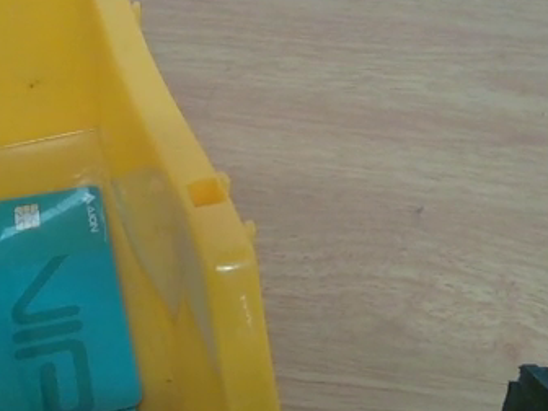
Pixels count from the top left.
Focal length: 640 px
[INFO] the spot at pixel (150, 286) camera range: 187 mm.
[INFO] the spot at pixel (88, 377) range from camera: 175 mm.
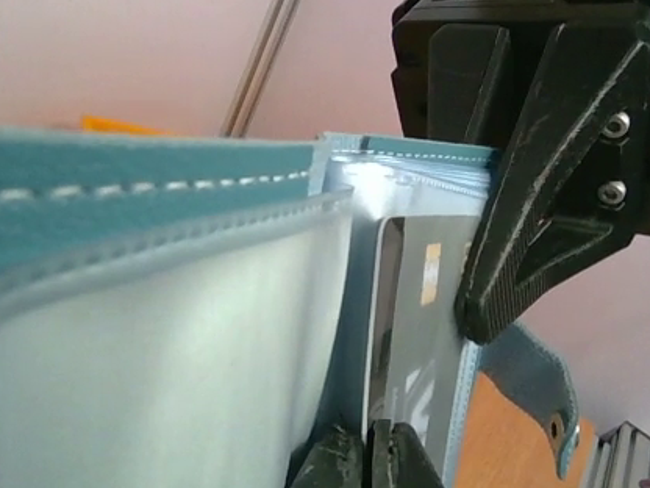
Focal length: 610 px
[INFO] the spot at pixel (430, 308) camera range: 115 mm.
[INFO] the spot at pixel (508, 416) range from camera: 701 mm.
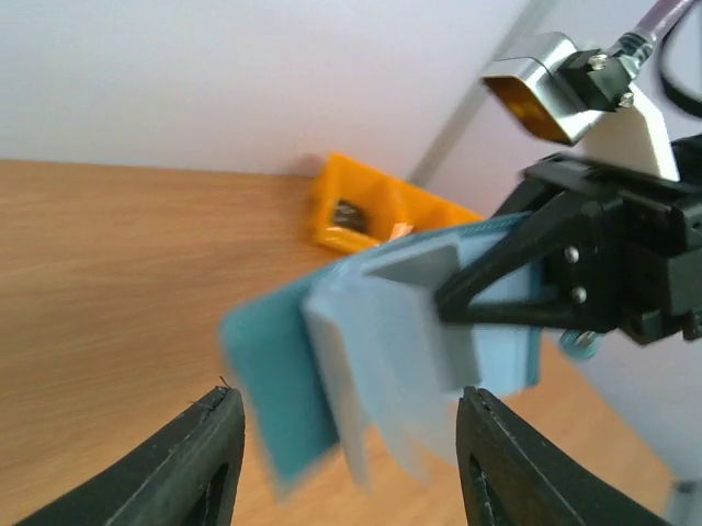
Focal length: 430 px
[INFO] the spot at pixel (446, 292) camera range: 212 mm.
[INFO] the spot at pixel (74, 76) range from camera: 447 mm.
